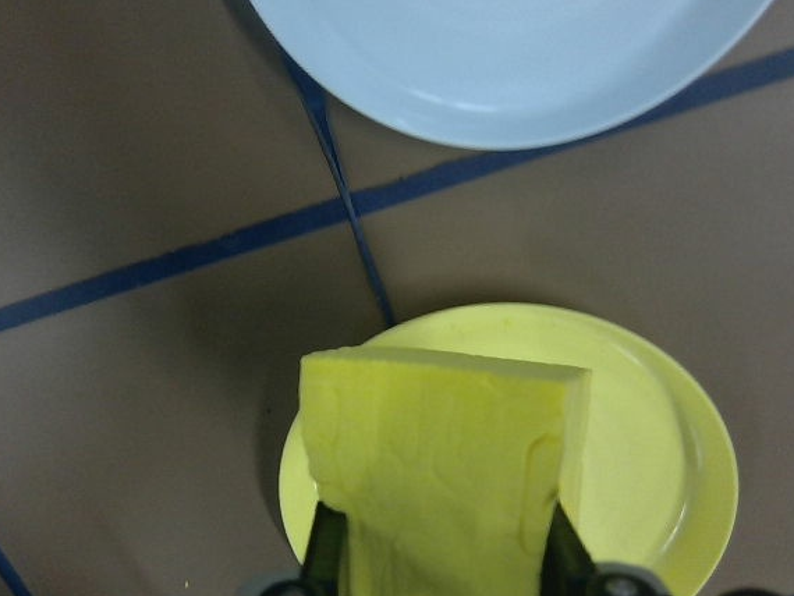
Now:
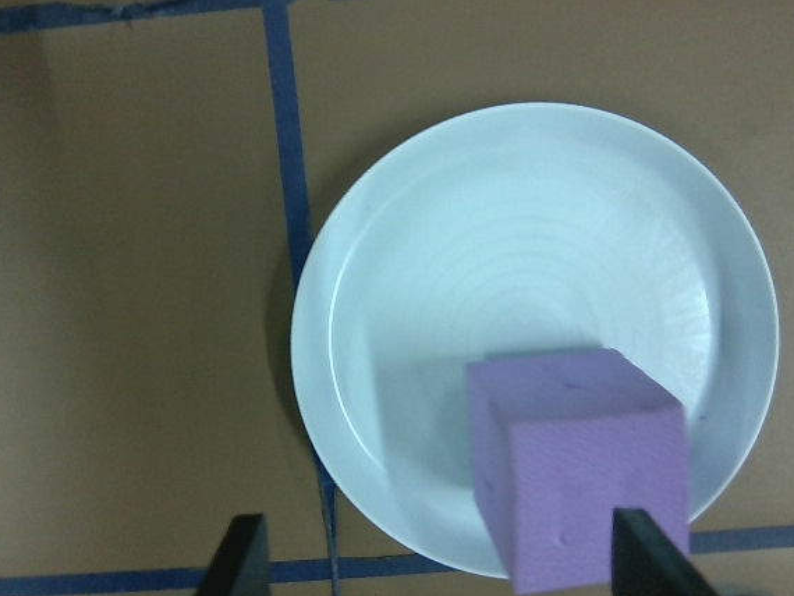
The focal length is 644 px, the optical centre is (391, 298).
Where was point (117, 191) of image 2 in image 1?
out of view
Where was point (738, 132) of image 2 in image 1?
out of view
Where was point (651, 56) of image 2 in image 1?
out of view
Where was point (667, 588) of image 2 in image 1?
on the gripper
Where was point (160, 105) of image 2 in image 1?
out of view
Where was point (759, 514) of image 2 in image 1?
out of view
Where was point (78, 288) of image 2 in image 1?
out of view
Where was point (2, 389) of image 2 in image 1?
out of view
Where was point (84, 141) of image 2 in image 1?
out of view
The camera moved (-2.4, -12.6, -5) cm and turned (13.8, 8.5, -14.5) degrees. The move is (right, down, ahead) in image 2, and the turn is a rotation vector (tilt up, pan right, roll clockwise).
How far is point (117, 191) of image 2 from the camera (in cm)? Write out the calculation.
Match in image 1: out of view, so can't triangulate
Depth by eye ≈ 26.7 cm
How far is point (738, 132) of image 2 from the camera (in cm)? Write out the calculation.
Match in image 1: out of view, so can't triangulate
Depth by eye ≈ 25.6 cm
